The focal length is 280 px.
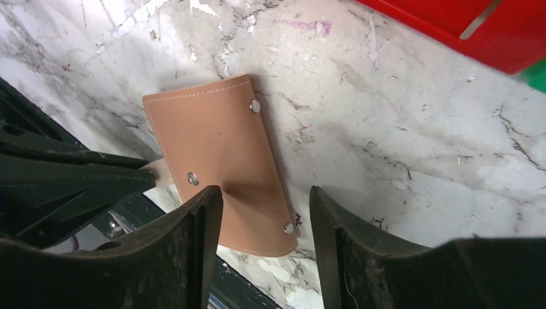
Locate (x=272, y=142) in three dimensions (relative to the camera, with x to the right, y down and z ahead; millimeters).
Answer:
(-1, -7, 153)

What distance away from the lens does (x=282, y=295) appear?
0.694 ft

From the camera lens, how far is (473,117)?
0.10 m

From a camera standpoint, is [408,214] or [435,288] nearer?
[435,288]

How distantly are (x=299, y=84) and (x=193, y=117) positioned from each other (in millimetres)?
57

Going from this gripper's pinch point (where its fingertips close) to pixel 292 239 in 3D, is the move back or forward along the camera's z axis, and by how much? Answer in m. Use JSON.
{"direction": "forward", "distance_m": 0.020}

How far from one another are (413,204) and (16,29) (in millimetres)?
330

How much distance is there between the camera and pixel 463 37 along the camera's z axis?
66 millimetres

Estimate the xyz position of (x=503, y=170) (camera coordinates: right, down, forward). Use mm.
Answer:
(86, 6, 104)

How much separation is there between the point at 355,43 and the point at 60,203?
0.19 meters

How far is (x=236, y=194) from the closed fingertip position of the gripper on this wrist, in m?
0.02

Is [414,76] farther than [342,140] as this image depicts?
No

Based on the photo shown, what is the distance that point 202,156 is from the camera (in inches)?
6.09

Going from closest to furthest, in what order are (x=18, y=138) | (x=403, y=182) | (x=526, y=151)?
1. (x=526, y=151)
2. (x=403, y=182)
3. (x=18, y=138)

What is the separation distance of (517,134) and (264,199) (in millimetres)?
110

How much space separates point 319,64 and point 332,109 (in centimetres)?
2.1

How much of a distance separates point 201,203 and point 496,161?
0.378 ft

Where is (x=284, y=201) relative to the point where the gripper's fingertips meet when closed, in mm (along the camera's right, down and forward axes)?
(11, 7, 11)

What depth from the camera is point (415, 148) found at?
0.12 m

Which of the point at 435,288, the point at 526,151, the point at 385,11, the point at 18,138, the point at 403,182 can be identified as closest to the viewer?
the point at 435,288

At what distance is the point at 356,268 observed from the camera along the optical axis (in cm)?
6.6

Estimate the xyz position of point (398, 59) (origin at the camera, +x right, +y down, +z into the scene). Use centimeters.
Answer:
(4.7, -3.7, 10.5)

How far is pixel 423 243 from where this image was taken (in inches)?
5.27

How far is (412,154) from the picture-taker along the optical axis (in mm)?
118

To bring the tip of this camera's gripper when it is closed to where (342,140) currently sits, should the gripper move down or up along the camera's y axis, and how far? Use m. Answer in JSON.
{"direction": "up", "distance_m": 0.026}

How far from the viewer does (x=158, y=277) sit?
0.07 metres

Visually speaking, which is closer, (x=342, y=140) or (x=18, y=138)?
(x=342, y=140)
